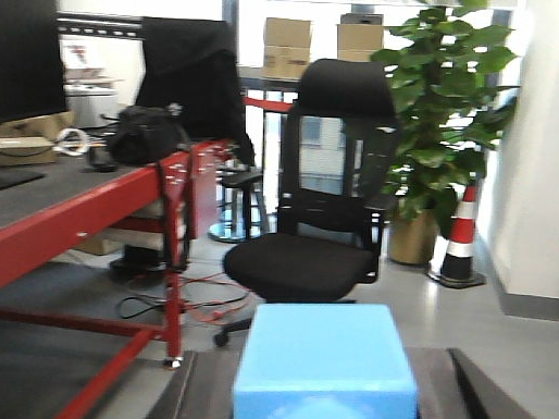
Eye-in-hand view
(1) Checking: how far is the leafy potted plant at pixel 444,93 from my camera right now? Answer in a sentence.
Solution: In this image, the depth of the leafy potted plant at pixel 444,93 is roughly 246 cm.
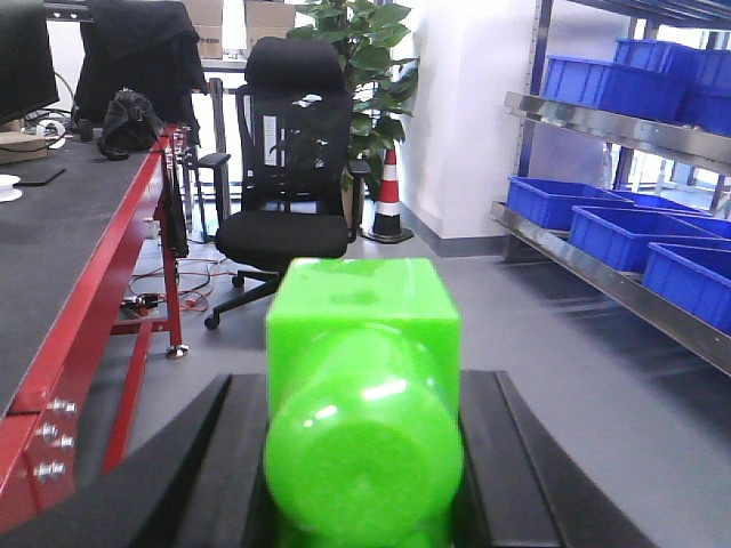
(2) Checking: how far is the black bag at pixel 133,126 from my camera right now? Answer in a sentence.
Solution: In this image, the depth of the black bag at pixel 133,126 is roughly 165 cm.
